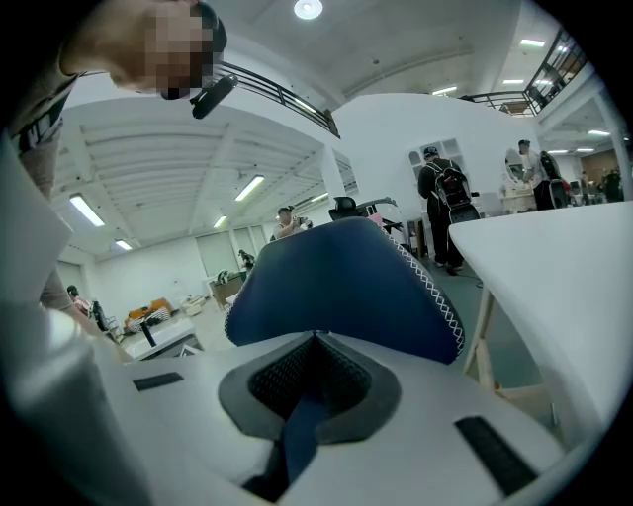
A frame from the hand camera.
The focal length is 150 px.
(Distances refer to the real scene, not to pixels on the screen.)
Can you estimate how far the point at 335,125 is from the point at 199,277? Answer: 21.0 feet
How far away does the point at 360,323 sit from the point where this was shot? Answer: 0.6 feet
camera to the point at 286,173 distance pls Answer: 11.2 feet
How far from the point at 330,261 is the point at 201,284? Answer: 20.5 feet
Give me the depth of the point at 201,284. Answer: 15.3 feet
